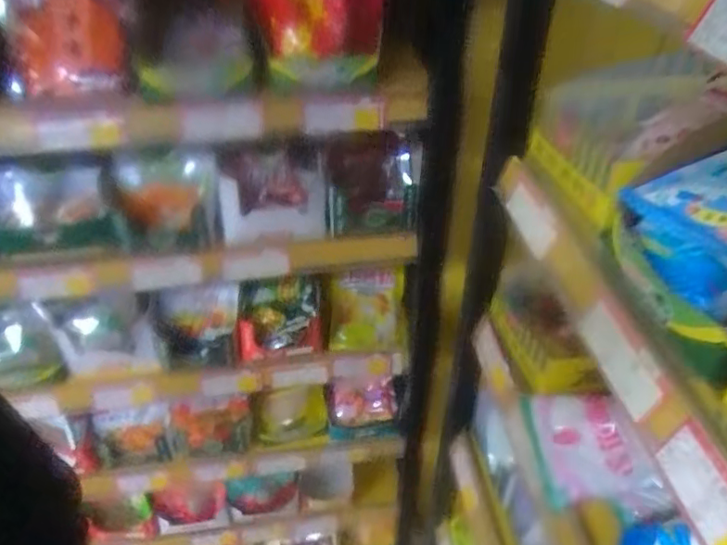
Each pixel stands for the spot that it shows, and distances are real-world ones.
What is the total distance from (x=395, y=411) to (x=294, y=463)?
0.654 ft

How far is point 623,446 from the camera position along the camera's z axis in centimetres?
47.9

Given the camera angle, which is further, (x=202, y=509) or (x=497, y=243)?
(x=202, y=509)

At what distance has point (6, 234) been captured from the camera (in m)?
0.69

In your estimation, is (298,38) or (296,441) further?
(296,441)

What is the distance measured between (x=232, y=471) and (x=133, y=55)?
2.280ft

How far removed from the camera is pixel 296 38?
0.62 m

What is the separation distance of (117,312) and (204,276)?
0.16m

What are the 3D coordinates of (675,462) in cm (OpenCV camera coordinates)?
(17.2, 10.5, 32.3)

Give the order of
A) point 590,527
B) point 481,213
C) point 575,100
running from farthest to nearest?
point 481,213 → point 575,100 → point 590,527

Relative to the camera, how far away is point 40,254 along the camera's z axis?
0.71 metres

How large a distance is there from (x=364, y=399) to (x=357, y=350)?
159mm

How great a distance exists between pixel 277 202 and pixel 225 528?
0.69m

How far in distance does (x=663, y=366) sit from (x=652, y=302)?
3.8 cm

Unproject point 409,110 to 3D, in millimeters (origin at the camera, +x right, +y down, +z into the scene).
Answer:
(52, -182, 659)

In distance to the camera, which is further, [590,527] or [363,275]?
[363,275]

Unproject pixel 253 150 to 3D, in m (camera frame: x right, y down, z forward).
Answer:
(-0.139, -0.154, 0.740)

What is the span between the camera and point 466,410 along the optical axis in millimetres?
1215

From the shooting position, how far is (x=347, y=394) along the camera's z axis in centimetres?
102.8

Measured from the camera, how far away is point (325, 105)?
680mm

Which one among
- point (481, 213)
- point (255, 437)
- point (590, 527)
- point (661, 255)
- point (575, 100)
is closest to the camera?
point (661, 255)

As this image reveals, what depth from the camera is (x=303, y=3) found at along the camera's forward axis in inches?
23.52

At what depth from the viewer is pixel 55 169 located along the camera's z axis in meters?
0.67
